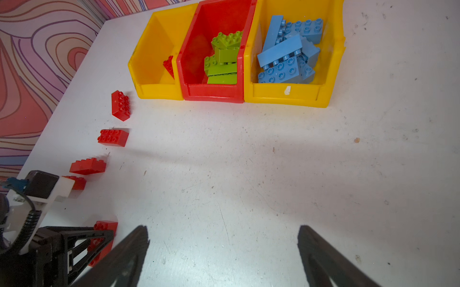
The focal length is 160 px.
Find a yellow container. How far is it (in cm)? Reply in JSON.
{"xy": [312, 95], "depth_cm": 22.4}
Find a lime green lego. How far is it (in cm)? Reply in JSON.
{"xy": [227, 79], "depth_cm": 28.7}
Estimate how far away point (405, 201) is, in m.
0.186
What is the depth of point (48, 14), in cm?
52.7
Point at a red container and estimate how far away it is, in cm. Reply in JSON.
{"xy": [226, 16], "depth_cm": 32.4}
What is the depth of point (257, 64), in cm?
26.9
